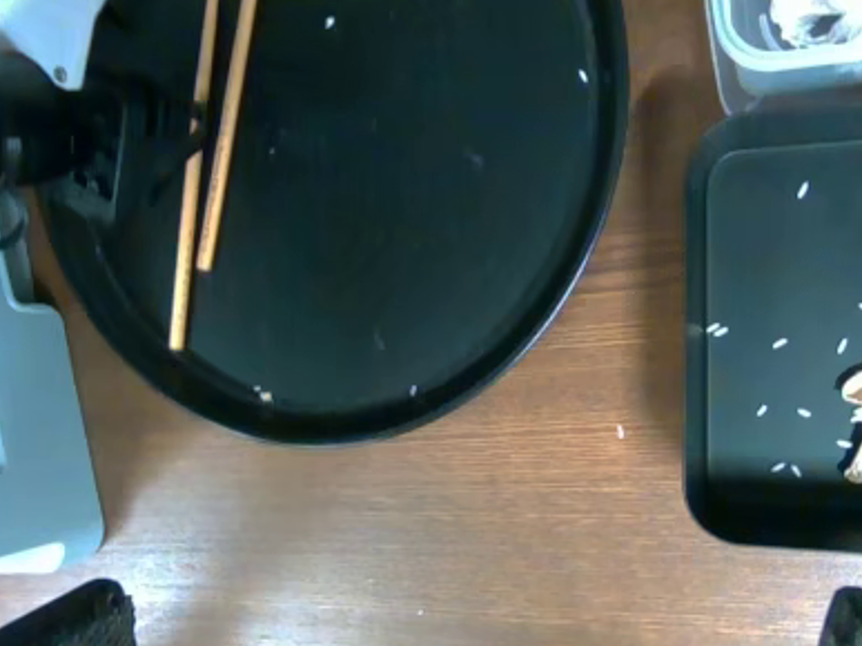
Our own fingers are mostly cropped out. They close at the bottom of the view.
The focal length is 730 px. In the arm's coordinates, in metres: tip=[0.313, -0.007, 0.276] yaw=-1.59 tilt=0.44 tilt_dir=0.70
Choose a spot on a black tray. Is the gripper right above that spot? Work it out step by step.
Black tray: pixel (431, 134)
Going straight down, the gripper lands at: (644, 371)
Gap right in the image ≈ -0.112 m
Gap up in the image ≈ 0.123 m
Image right, in the arm's axes = (cos(yaw), sin(yaw)) = (cos(-1.59), sin(-1.59)) = (-0.019, -1.000)
Image up, in the arm's axes = (-sin(yaw), cos(yaw)) = (1.000, -0.019)
Move = gap right * image right + gap up * image up = -0.112 * (-0.019, -1.000) + 0.123 * (1.000, -0.019) = (0.125, 0.110) m
Target = tip + move = (0.313, -0.007) + (0.125, 0.110) = (0.438, 0.103) m
Length of the move = sqrt(0.125^2 + 0.110^2) = 0.167 m
Lined up (within 0.02 m)? 0.167 >= 0.02, so no
